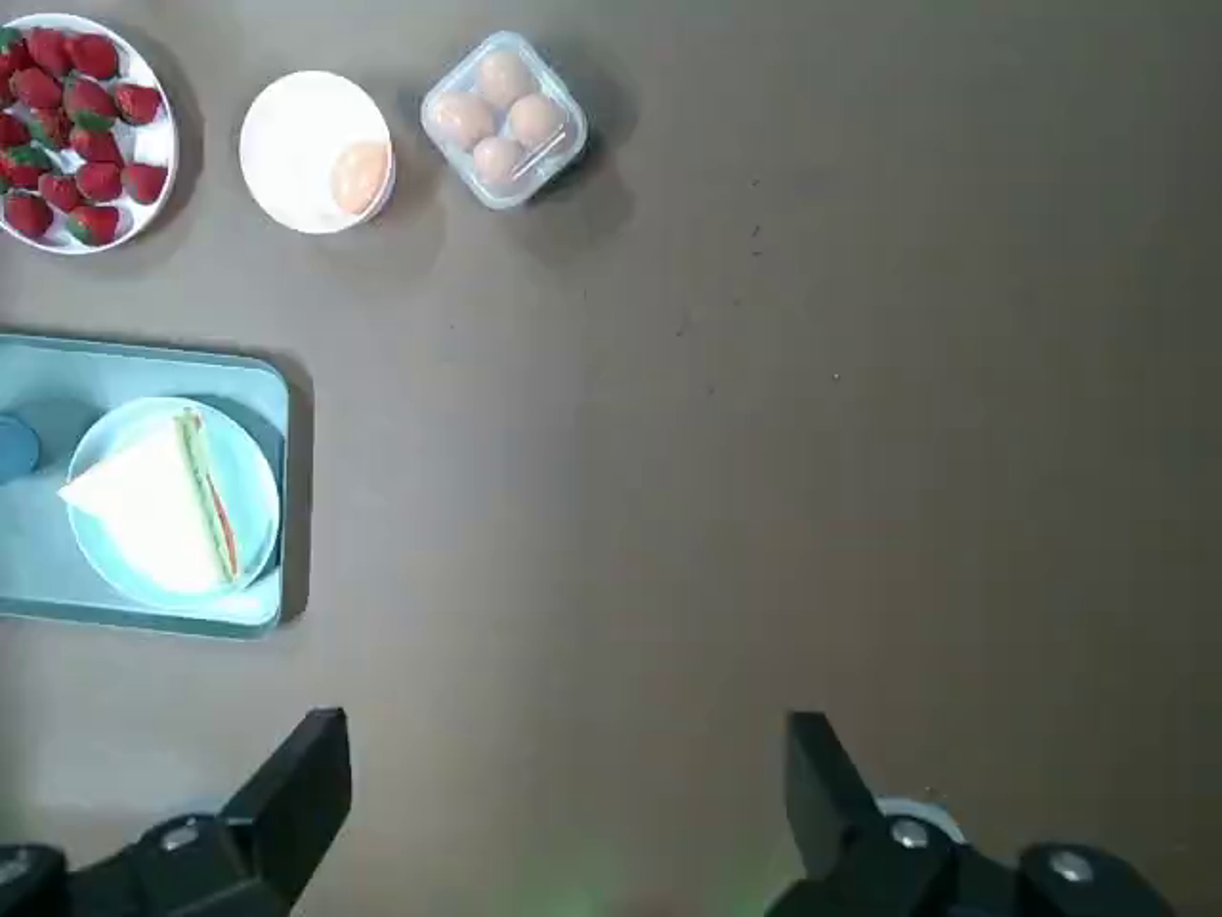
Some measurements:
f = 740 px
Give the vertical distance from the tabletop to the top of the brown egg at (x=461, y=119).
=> Measured up from the tabletop, the highest point of the brown egg at (x=461, y=119) is at 58 mm.
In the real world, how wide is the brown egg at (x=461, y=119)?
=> Width-wise, the brown egg at (x=461, y=119) comes in at 39 mm.
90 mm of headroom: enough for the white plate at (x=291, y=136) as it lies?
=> yes
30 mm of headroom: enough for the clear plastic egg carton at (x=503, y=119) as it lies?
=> no
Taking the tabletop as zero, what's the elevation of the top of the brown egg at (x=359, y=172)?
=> Measured up from the tabletop, the highest point of the brown egg at (x=359, y=172) is at 36 mm.
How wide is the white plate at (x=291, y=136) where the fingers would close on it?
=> The breadth of the white plate at (x=291, y=136) is about 117 mm.
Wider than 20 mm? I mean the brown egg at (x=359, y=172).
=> yes
